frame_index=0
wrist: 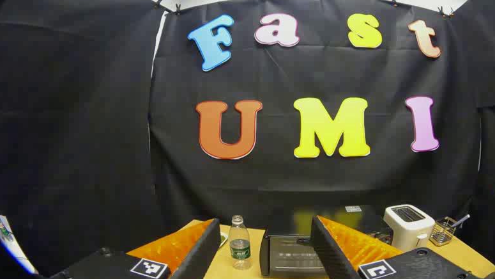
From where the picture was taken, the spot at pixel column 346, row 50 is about 33.0 inches away.
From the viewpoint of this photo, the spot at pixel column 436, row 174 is 26.9 inches away.
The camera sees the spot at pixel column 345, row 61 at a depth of 33.2 inches.
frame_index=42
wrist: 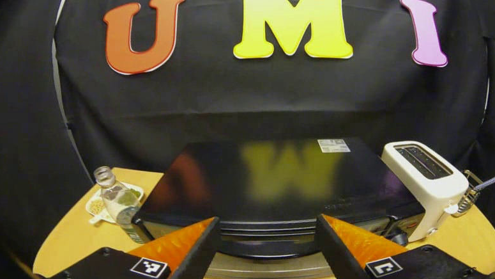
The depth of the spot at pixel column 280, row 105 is 22.7 inches.
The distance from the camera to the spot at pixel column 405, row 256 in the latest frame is 2.2 inches.
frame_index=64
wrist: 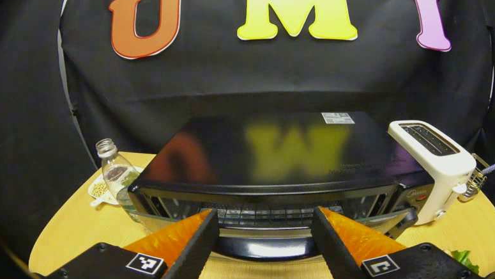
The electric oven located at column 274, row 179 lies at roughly 7.2 inches from the camera.
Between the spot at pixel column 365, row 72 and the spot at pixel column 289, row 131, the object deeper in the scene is the spot at pixel column 365, row 72.
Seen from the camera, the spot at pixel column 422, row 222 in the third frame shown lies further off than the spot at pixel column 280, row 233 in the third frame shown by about 4.0 inches.
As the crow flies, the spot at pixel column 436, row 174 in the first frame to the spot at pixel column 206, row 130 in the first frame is 47.3 inches.
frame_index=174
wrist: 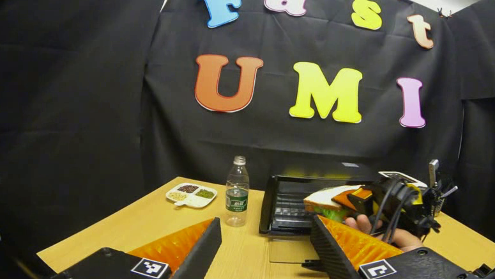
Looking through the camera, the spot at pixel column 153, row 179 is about 37.0 inches away.
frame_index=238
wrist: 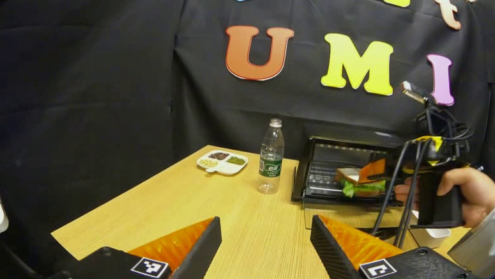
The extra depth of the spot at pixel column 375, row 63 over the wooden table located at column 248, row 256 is 18.2 inches.
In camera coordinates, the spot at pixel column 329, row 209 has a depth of 17.9 inches.
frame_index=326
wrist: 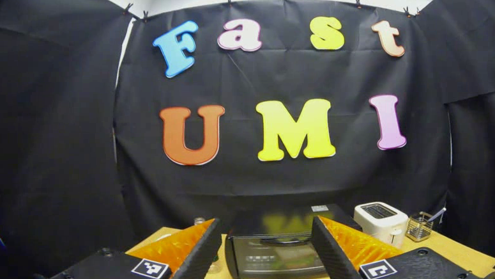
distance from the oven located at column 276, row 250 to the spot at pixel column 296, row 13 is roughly 48.9 inches
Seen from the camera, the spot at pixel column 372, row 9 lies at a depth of 34.0 inches.
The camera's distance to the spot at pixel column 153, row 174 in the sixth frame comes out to 35.2 inches.
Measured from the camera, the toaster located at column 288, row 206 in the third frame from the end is 22.0 inches away.
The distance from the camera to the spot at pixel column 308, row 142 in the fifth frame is 16.8 inches.
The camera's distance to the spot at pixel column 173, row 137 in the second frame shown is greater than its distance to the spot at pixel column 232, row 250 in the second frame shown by 18.6 inches.
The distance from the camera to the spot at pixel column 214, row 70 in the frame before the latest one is 34.9 inches.
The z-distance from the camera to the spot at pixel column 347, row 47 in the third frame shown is 19.4 inches.
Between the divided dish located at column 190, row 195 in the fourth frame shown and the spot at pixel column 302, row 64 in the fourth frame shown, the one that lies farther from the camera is the spot at pixel column 302, row 64 in the fourth frame shown.
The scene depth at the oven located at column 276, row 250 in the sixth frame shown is 16.4 inches.
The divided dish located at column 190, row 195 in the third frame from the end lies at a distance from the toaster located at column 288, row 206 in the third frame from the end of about 12.5 inches.
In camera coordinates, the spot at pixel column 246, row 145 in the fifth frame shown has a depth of 36.8 inches.
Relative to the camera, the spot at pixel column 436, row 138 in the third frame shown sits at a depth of 10.9 inches.
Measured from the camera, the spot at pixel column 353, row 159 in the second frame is 10.7 inches away.
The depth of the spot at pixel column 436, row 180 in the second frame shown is 8.8 inches.
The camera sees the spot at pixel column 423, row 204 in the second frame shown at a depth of 9.1 inches.
